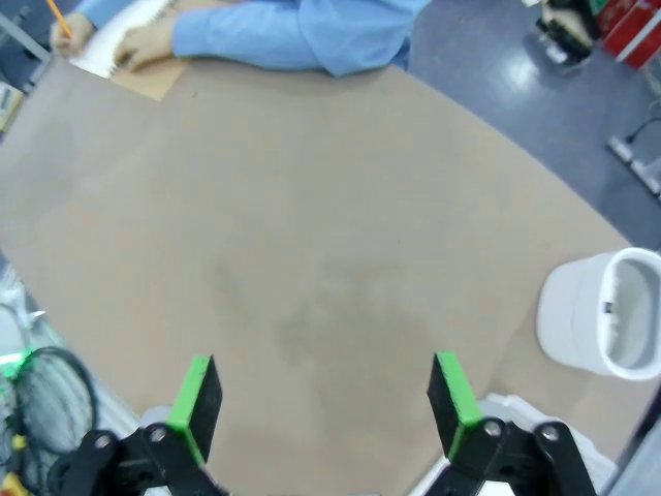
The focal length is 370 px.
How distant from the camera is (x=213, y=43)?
447 millimetres

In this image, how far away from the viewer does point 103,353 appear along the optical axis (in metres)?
0.445

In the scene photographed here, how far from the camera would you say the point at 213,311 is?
44.5 centimetres

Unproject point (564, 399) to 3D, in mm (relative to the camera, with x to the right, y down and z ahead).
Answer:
(309, 190, 405)

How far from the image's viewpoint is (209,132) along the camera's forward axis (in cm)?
47.7

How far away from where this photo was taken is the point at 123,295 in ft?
1.491

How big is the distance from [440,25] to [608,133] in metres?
0.957

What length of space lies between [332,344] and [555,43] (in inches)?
68.53

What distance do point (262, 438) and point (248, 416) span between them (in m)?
0.033

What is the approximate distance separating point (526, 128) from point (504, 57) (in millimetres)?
382

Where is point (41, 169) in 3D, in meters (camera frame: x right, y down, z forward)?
(-0.496, -0.148, 0.492)

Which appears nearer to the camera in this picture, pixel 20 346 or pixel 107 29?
pixel 107 29

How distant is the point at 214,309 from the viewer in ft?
1.461

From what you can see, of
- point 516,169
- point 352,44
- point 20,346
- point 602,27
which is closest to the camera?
point 352,44

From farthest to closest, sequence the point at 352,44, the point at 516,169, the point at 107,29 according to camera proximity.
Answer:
1. the point at 107,29
2. the point at 516,169
3. the point at 352,44

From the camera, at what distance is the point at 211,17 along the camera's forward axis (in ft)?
1.434

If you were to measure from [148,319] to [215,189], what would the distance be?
0.634 ft

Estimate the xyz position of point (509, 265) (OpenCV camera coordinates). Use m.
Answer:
(0.222, 0.011, 0.433)

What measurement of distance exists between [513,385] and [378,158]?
335 millimetres

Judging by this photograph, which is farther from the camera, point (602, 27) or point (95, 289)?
point (602, 27)

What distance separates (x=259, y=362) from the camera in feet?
1.425

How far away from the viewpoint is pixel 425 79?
4.709ft

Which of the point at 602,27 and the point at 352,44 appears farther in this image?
the point at 602,27
